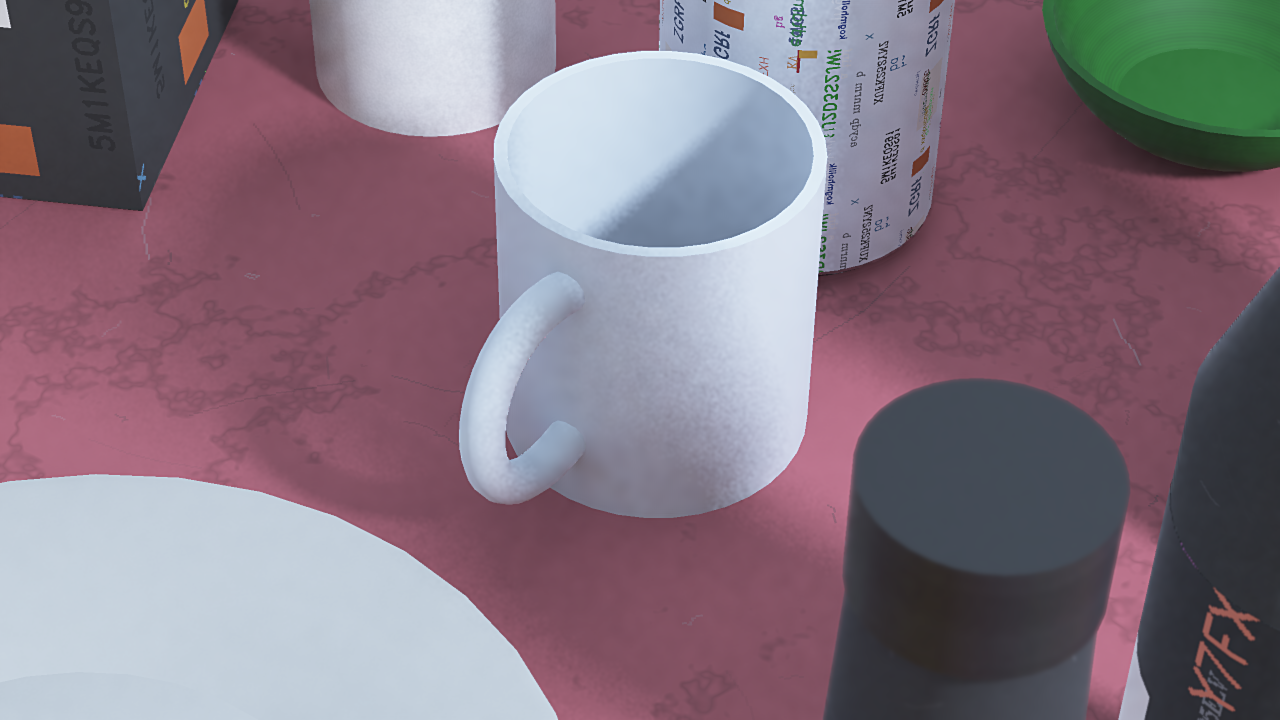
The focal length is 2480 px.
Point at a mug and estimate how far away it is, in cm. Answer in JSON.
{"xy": [648, 329], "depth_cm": 54.2}
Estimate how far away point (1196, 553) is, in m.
0.416
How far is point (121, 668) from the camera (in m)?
0.542
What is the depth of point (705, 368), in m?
0.552
